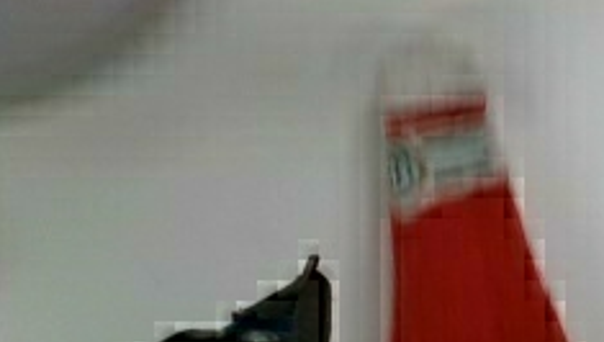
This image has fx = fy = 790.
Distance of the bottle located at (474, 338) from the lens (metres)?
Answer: About 0.243 metres
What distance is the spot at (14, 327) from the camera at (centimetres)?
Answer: About 27.0 centimetres
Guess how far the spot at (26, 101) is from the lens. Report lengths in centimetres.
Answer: About 27.5 centimetres
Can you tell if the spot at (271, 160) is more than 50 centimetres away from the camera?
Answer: No
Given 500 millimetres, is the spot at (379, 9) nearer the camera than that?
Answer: Yes
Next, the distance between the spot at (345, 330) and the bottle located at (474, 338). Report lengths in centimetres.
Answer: About 4.3 centimetres
